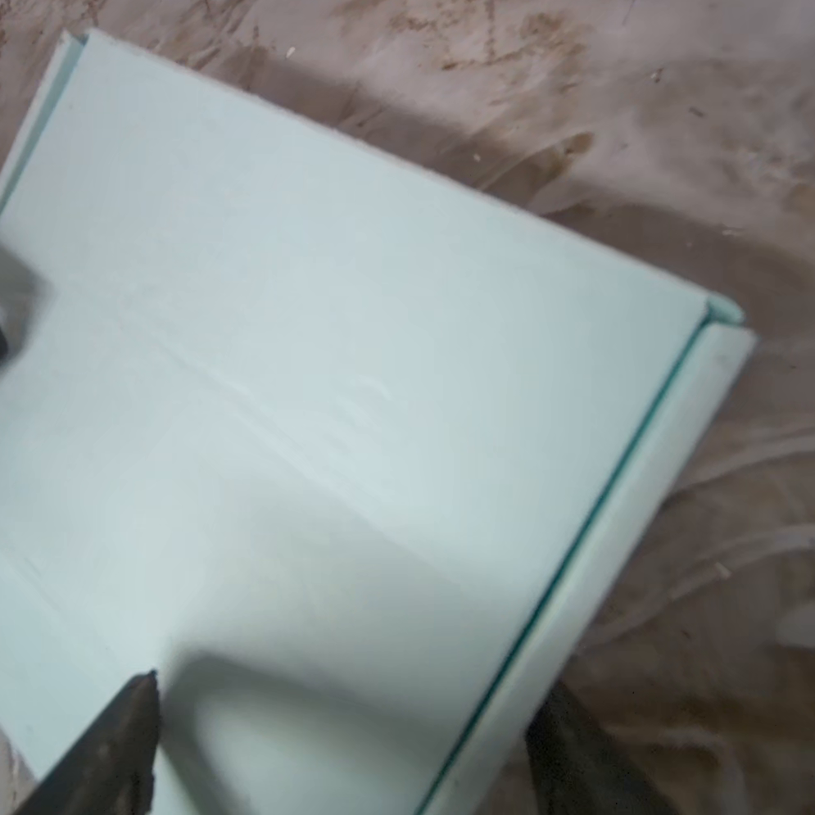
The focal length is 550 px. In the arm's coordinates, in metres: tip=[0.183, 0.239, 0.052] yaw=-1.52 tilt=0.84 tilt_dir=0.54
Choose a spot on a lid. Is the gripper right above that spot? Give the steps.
Lid: pixel (292, 413)
Where the gripper would land: (335, 703)
Gap right in the picture ≈ -0.002 m
Gap up in the picture ≈ 0.045 m
Picture right, in the arm's axes = (cos(yaw), sin(yaw)) = (cos(-1.52), sin(-1.52)) = (0.051, -0.999)
Picture up, in the arm's axes = (-sin(yaw), cos(yaw)) = (0.999, 0.051)
Move = gap right × picture right + gap up × picture up = -0.002 × (0.051, -0.999) + 0.045 × (0.999, 0.051) = (0.045, 0.004) m
Target = tip + move = (0.183, 0.239) + (0.045, 0.004) = (0.228, 0.243) m
Length of the move = √(0.045² + 0.004²) = 0.045 m
Lined up (within 0.02 m)? 0.045 ≥ 0.02, so no
